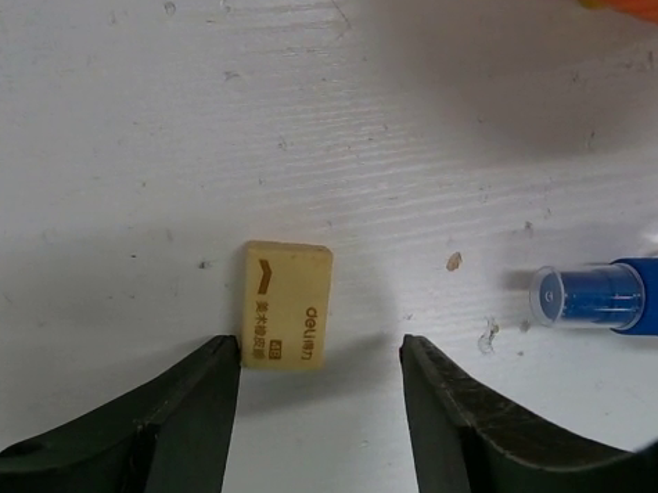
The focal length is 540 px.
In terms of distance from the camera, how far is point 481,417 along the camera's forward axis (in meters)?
0.085

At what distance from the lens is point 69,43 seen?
0.128m

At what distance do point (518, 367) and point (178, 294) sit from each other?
0.104 meters

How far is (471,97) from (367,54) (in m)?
0.030

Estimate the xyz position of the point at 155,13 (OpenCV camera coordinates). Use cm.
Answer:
(-4.0, -5.4, 12.9)

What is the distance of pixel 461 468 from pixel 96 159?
109 millimetres

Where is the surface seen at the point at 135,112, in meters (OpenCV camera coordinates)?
(-0.046, -0.032, 0.133)

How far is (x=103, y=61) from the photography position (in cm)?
13.0

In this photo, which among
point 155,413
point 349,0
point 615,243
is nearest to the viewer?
point 155,413

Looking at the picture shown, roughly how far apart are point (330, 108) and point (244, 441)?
0.096 m

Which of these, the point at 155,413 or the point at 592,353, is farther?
the point at 592,353

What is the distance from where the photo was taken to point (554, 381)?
0.168m

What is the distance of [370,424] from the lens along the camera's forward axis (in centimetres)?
16.0

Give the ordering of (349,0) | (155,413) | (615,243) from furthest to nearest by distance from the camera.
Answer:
(615,243) > (349,0) > (155,413)

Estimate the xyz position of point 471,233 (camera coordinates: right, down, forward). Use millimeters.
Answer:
(40, -4, 153)

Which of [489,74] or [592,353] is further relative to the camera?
[592,353]

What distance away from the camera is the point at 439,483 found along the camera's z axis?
9.0cm

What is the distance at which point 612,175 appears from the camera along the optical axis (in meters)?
0.156

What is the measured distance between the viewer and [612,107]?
15.2 centimetres

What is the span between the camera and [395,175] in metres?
0.146

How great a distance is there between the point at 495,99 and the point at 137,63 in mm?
91

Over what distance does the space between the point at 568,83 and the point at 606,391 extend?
0.098 m

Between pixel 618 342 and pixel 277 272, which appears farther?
pixel 618 342
